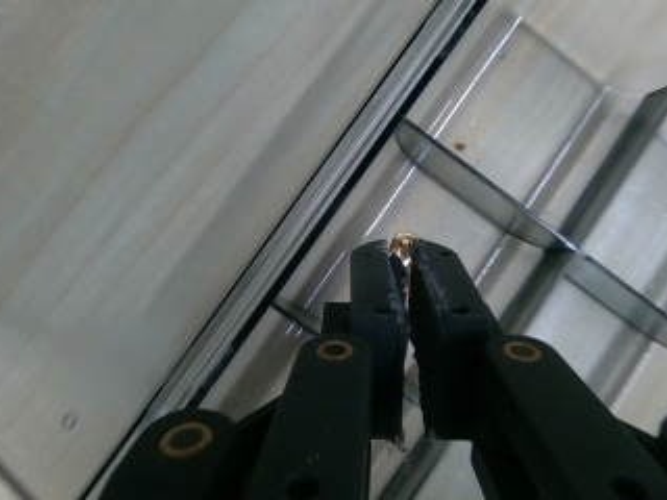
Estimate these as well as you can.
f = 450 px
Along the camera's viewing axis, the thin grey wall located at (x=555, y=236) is 5.1 inches out.
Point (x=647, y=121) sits 5.5 inches from the camera.
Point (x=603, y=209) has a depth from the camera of 5.9 inches.
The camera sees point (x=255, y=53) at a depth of 5.7 inches.
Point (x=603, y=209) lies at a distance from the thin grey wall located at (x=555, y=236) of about 1.4 inches.
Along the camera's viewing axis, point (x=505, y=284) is 5.8 inches out.
